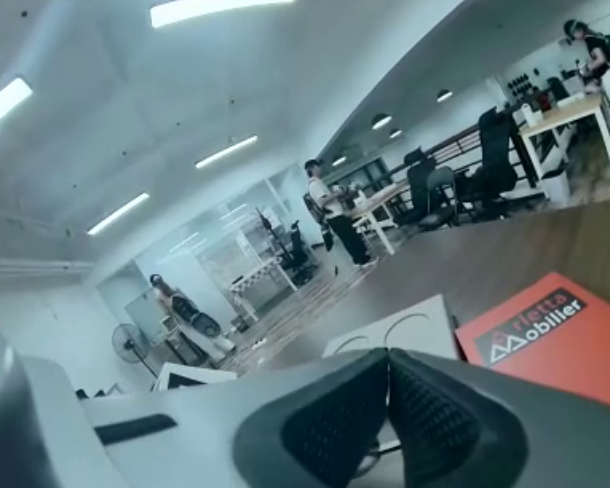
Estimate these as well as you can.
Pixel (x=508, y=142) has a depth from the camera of 1.5 metres.
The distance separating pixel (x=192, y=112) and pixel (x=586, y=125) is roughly 6.7 metres.
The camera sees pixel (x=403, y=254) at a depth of 0.7 metres.
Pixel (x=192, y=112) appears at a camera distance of 3.9 metres.
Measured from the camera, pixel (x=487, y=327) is 0.2 metres away.
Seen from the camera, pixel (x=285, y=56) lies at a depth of 3.5 metres.
